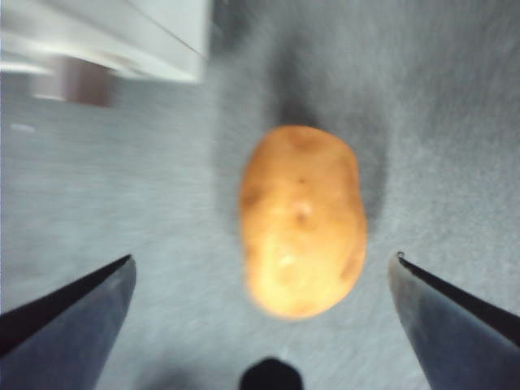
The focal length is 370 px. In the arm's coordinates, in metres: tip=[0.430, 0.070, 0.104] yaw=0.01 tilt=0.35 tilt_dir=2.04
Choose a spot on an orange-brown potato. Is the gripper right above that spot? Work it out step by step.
Orange-brown potato: pixel (302, 220)
Spot straight below the gripper: (273, 252)
Gap right in the image ≈ 0.011 m
Gap up in the image ≈ 0.014 m
Image right, in the arm's axes = (cos(yaw), sin(yaw)) = (cos(0.01), sin(0.01)) = (1.000, 0.010)
Image up, in the arm's axes = (-sin(yaw), cos(yaw)) = (-0.010, 1.000)
Move = gap right × image right + gap up × image up = 0.011 × (1.000, 0.010) + 0.014 × (-0.010, 1.000) = (0.011, 0.014) m
Target = tip + move = (0.430, 0.070) + (0.011, 0.014) = (0.441, 0.084) m
Length of the move = √(0.011² + 0.014²) = 0.018 m
Lined up (within 0.02 m)? 0.018 < 0.02, so yes
